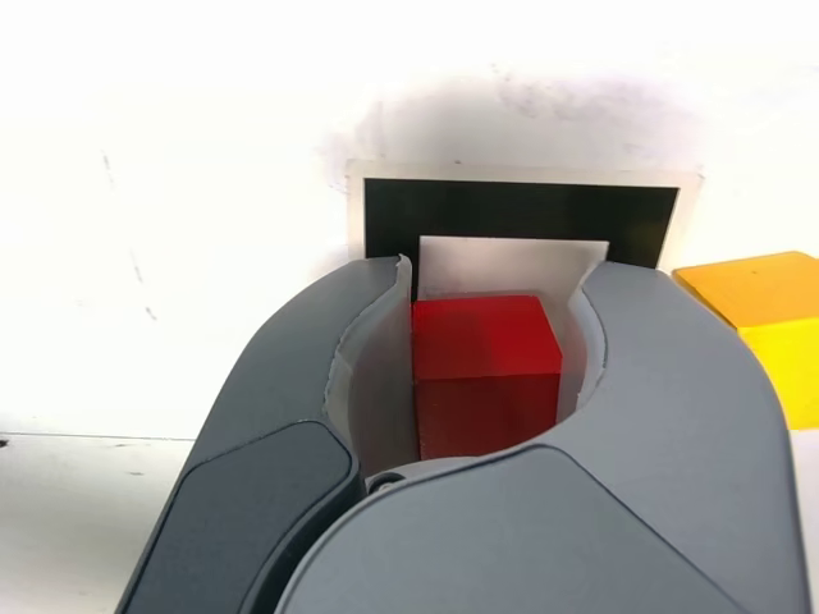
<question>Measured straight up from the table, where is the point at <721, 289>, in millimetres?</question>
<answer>16 mm</answer>
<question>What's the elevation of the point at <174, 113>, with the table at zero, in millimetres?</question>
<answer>0 mm</answer>
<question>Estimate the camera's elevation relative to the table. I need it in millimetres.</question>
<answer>152 mm</answer>
